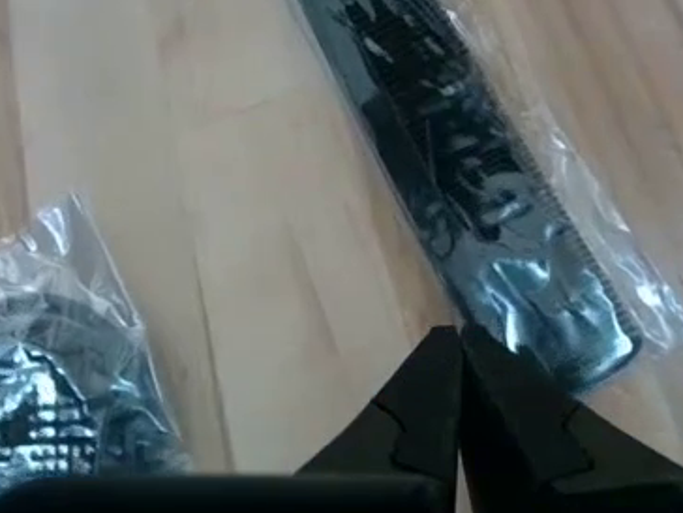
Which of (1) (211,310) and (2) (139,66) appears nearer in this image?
(1) (211,310)

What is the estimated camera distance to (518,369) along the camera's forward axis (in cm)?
8.4

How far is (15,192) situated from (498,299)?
129mm

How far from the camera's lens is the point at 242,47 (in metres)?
0.155

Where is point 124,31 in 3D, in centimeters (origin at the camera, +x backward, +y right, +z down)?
(-16.9, -5.8, -6.1)

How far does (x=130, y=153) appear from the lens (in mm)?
159

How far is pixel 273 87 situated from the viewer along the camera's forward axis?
150 mm

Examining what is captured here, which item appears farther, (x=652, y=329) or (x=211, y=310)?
(x=211, y=310)

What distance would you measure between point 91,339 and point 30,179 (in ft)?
0.165

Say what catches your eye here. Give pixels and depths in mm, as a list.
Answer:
- black comb (455,245): 126 mm

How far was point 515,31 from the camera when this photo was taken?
0.434ft

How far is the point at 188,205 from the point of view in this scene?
150mm

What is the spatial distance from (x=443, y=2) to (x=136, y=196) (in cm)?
8.8

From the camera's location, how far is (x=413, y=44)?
139mm

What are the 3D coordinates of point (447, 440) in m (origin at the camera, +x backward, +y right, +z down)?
(-0.065, 0.012, 0.020)

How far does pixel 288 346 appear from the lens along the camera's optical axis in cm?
13.3

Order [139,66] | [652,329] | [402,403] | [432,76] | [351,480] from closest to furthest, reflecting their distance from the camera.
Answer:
[351,480] → [402,403] → [652,329] → [432,76] → [139,66]

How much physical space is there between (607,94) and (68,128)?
0.135 m
